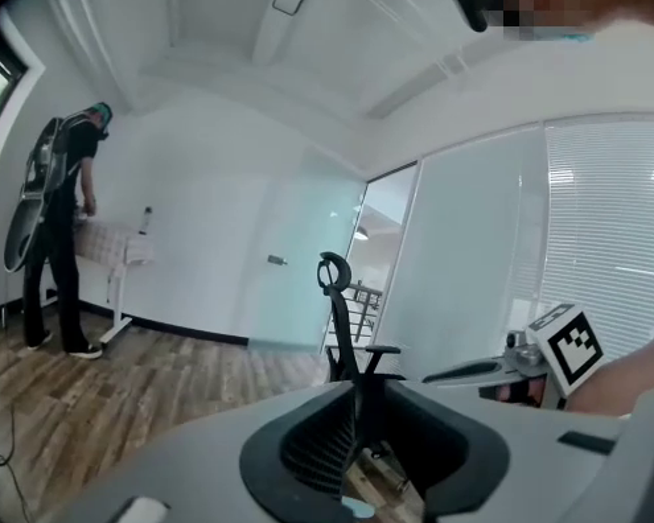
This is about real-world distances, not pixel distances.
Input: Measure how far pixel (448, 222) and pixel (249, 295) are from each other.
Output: about 2.04m
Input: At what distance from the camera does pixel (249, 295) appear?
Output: about 2.13m
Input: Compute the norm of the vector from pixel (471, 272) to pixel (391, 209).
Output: about 1.68m
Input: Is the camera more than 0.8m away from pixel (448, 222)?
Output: yep
